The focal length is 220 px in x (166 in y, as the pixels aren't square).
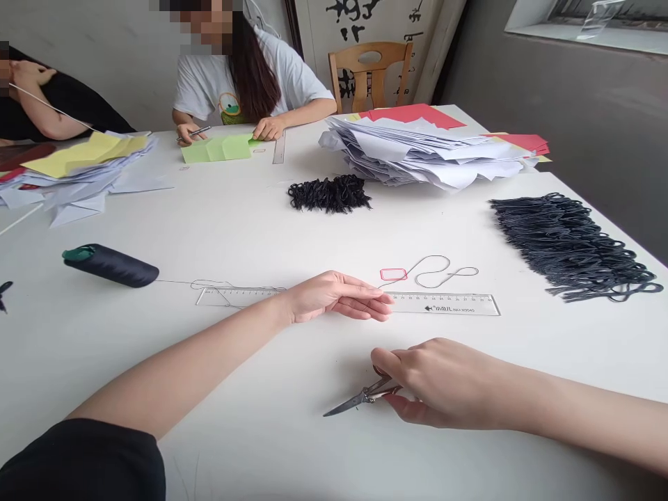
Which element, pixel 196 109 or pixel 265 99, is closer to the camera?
pixel 265 99

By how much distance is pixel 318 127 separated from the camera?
76.6 cm

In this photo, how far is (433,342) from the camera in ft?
0.695

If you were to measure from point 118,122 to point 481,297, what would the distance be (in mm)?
1643

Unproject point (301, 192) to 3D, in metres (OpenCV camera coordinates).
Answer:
(-0.071, -0.166, 0.477)

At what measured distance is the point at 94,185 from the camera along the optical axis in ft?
2.034

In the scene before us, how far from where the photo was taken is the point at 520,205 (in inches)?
15.42

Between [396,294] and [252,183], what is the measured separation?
1.646 feet

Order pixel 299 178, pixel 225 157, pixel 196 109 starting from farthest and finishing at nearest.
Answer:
pixel 196 109, pixel 225 157, pixel 299 178

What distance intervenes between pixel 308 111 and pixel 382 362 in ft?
3.270

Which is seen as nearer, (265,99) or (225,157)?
(225,157)

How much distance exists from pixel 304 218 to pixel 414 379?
36.0 centimetres

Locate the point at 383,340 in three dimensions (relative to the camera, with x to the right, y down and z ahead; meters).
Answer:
(0.059, 0.146, 0.269)

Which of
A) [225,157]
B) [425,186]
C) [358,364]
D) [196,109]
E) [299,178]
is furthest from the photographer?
[196,109]

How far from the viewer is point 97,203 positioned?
554 millimetres

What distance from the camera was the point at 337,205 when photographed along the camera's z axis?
43.7 centimetres

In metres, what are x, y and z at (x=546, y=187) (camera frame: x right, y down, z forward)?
(0.416, -0.165, 0.442)

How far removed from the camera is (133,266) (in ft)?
1.101

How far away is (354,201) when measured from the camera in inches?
17.05

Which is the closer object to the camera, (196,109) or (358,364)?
(358,364)

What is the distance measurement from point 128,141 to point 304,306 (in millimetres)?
1070

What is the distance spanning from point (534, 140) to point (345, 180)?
545mm

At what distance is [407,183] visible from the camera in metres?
0.463
